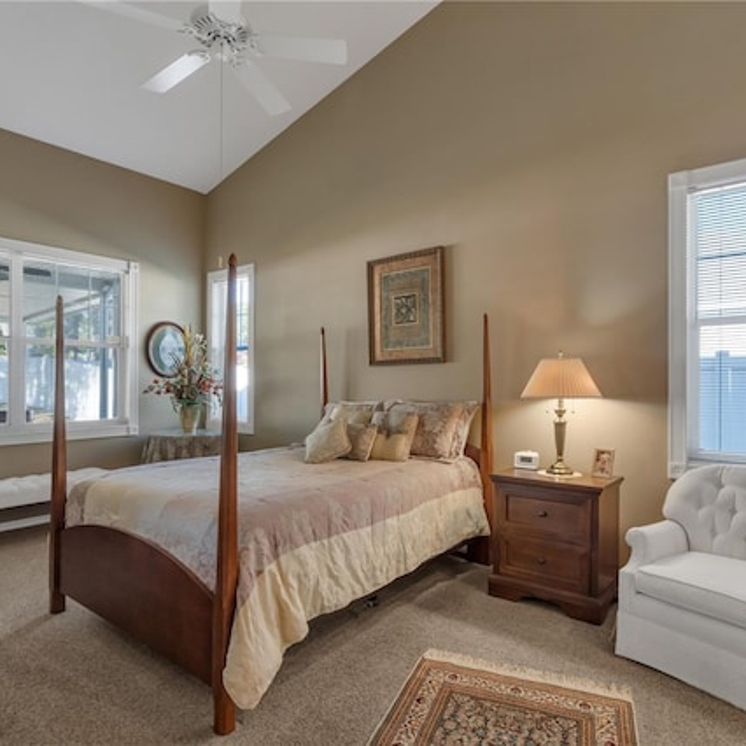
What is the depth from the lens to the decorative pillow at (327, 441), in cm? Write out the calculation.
Opposite edges: (304, 442), (350, 442)
Physical span across the view ≈ 31.0 cm
Span in pixels = 350 - 304 = 46 px
Focal length ≈ 530 px
Depth = focal length · physical span / span in pixels = 530 · 31.0 / 46 = 357.2 cm
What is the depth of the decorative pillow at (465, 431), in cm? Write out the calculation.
Opposite edges: (473, 401), (454, 455)
Physical span across the view ≈ 41.0 cm
Span in pixels = √((473 - 454)² + (455 - 401)²) = 57 px
Depth = focal length · physical span / span in pixels = 530 · 41.0 / 57 = 381.2 cm
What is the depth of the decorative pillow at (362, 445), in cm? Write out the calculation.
Opposite edges: (362, 425), (362, 461)
Physical span across the view ≈ 25.3 cm
Span in pixels = 461 - 425 = 36 px
Depth = focal length · physical span / span in pixels = 530 · 25.3 / 36 = 372.5 cm
